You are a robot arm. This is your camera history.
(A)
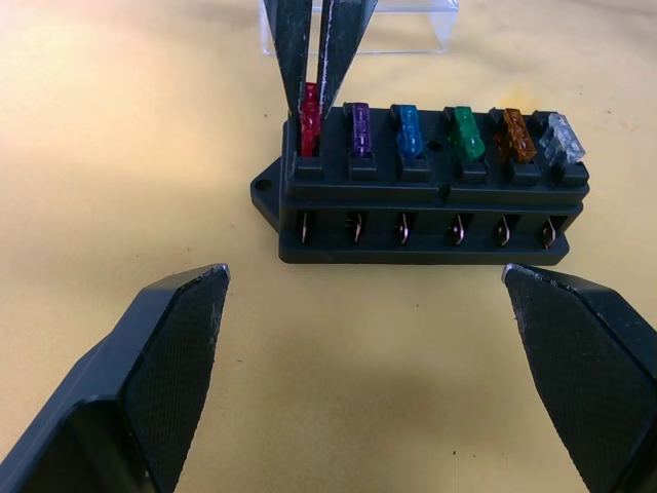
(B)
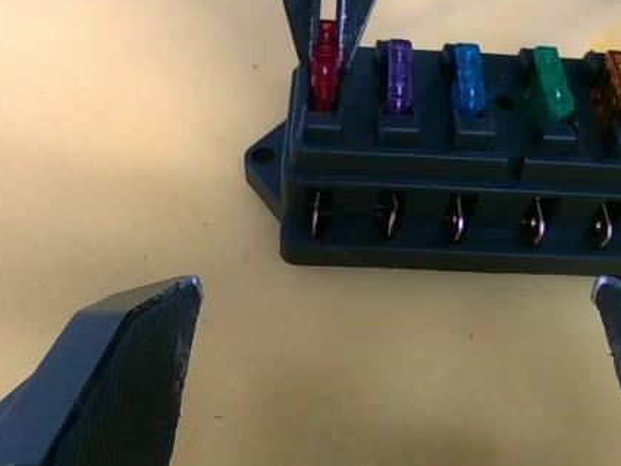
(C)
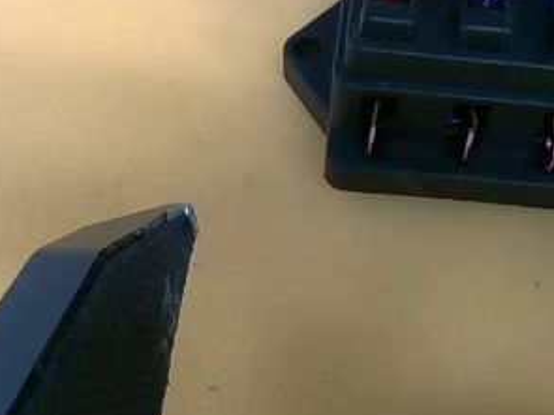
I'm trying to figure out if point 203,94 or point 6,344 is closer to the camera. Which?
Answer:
Point 6,344
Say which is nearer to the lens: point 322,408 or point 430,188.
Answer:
Point 322,408
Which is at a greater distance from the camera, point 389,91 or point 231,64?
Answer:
Point 231,64
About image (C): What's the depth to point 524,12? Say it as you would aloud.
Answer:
Thirteen centimetres
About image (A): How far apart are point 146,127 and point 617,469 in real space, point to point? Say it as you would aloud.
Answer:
Eighteen centimetres
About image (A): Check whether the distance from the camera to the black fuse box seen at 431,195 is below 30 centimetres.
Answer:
Yes
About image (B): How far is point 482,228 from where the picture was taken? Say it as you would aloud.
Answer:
Fourteen centimetres
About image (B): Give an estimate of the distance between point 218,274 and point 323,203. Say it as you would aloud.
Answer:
Three centimetres
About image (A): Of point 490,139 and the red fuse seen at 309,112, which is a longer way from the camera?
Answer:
Point 490,139
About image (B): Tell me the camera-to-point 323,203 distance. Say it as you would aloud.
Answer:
Fourteen centimetres
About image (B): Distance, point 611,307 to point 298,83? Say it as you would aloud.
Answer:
Eight centimetres
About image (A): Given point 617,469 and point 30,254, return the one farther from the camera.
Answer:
Point 30,254
